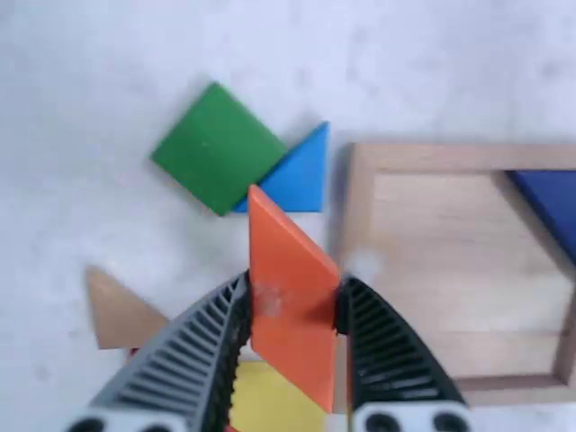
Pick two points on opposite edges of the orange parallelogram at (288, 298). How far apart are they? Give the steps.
Physical span ≈ 2.5 cm
Edges: (251, 299), (335, 297)
Span in pixels = √((335 − 251)² + (299 − 297)²) = 84 px
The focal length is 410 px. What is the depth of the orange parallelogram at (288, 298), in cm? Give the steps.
Distance = focal length × physical span / span in pixels = 410 × 2.5 / 84 = 12.2 cm
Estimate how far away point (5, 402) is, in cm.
17.7
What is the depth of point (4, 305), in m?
0.17
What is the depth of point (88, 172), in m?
0.15
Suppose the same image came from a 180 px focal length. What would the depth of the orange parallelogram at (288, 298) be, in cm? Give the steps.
Distance = focal length × physical span / span in pixels = 180 × 2.5 / 84 = 5.4 cm
